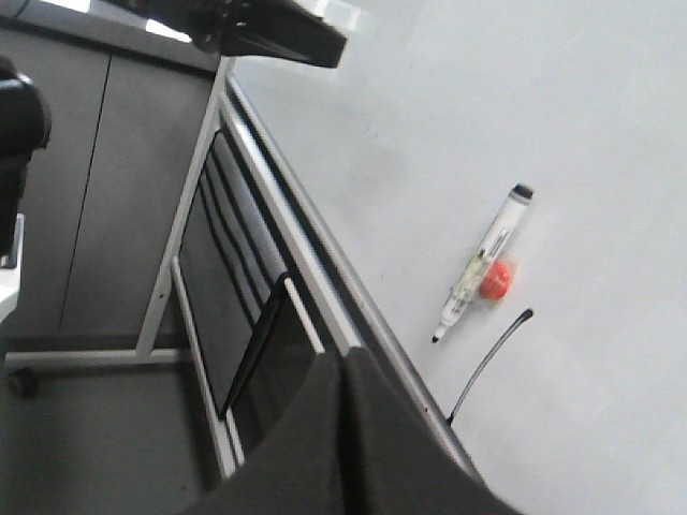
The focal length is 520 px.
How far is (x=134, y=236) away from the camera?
1.111 metres

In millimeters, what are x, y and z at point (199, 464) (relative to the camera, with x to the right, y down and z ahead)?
(-342, 502, 1222)

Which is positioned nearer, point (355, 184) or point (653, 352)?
point (653, 352)

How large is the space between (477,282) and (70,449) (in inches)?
43.47

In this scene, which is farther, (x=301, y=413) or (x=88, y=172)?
(x=88, y=172)

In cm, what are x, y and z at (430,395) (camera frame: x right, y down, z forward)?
(6.9, 12.4, 43.7)

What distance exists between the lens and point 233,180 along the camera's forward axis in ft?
2.766

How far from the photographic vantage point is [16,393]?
119.0 cm

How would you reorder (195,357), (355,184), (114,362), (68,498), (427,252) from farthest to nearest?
1. (114,362)
2. (68,498)
3. (195,357)
4. (355,184)
5. (427,252)

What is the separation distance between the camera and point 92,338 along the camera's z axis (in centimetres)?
124.5

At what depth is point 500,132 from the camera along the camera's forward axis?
0.391 m

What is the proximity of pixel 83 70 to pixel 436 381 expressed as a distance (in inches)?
31.17

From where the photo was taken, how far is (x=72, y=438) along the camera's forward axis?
45.71 inches

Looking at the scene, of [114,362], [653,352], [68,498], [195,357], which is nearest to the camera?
[653,352]

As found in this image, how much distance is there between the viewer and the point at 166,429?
1.259 meters

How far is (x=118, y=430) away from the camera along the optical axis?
1215 mm

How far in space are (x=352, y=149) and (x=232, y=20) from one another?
9.86 inches

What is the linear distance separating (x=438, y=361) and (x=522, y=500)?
115 mm

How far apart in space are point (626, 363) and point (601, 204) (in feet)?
0.309

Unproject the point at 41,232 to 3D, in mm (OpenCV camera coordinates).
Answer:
(-596, -27, 1032)

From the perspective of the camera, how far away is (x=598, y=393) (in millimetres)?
316

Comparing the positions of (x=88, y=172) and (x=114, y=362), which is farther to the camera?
(x=114, y=362)

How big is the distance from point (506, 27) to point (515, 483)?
32.7cm
